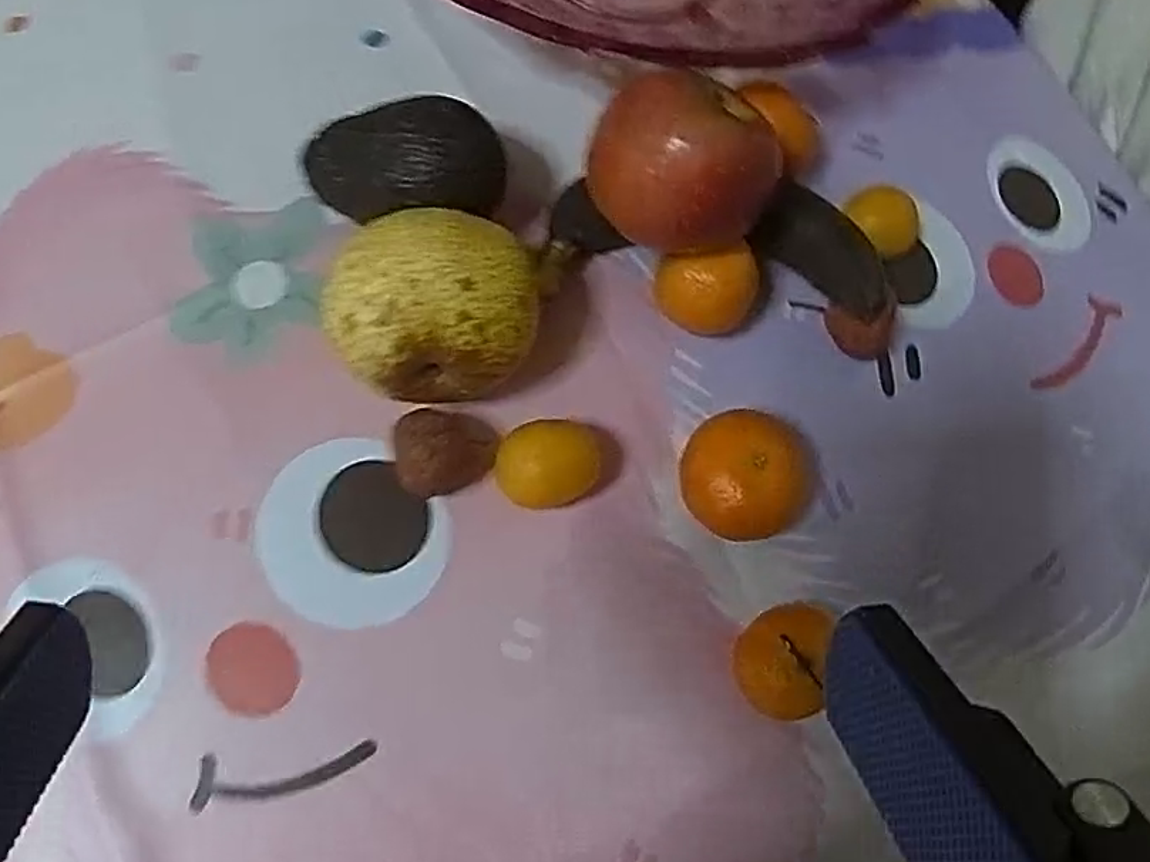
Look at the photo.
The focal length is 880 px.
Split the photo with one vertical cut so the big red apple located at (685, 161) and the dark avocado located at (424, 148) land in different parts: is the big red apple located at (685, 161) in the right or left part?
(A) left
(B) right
B
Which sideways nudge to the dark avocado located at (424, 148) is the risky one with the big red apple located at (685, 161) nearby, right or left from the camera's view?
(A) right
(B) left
A
